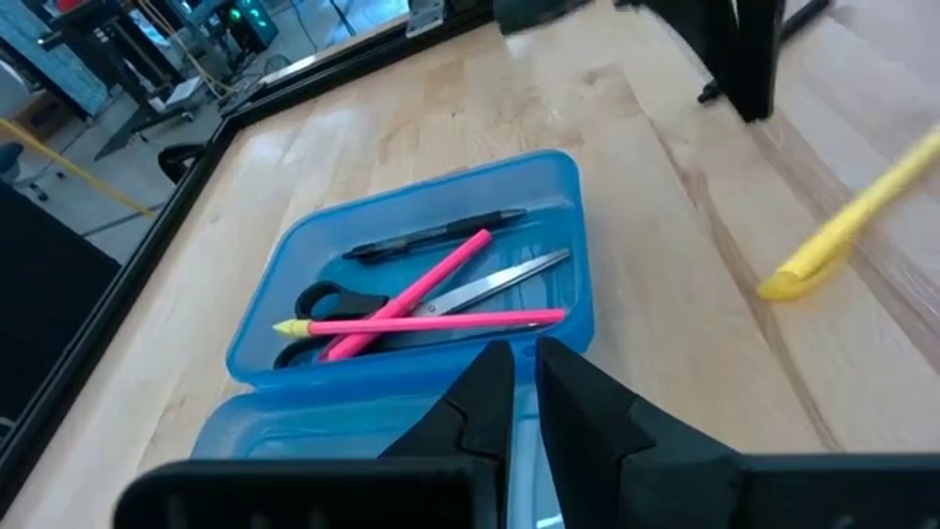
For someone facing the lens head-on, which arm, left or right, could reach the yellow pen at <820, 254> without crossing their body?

left

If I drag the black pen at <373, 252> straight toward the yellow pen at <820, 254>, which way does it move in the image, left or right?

right

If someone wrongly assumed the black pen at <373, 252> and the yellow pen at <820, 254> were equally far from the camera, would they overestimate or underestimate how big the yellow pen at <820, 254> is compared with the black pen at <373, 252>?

overestimate

